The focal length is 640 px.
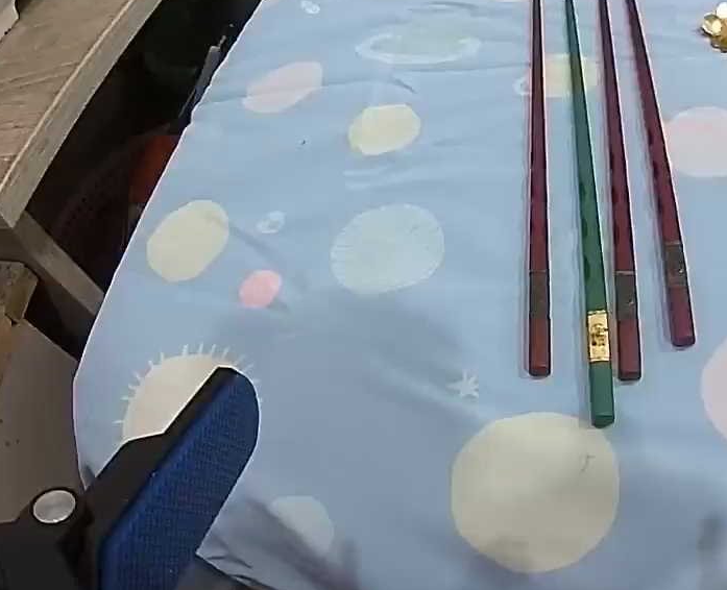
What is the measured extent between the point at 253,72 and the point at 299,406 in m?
0.222

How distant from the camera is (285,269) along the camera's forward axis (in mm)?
272

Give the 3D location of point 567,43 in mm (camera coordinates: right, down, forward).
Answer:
(100, -126, 291)

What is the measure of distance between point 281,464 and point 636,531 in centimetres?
12.1

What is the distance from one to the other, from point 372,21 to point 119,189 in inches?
16.52

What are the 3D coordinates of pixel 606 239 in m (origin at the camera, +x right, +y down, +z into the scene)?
(0.090, -0.020, 0.226)

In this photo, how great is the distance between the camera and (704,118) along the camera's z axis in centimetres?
23.7

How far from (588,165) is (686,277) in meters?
0.066

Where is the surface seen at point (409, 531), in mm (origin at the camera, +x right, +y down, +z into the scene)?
(11, 76, 196)

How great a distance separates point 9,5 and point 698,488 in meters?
0.502

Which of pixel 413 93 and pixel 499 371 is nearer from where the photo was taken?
pixel 499 371

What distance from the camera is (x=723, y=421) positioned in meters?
0.175

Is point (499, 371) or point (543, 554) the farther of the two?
point (499, 371)

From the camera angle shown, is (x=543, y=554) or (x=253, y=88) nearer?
(x=543, y=554)

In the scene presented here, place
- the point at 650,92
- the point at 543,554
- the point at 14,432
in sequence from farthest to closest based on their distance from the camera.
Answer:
the point at 14,432 > the point at 650,92 > the point at 543,554

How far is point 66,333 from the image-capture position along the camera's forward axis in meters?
0.417

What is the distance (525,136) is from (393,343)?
110 mm

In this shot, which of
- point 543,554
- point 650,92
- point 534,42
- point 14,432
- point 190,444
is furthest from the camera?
point 14,432

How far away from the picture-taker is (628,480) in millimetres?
179

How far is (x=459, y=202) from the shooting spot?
25.9 centimetres

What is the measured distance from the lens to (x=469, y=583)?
0.181m

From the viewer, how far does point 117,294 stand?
302 millimetres

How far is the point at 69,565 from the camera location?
71 mm
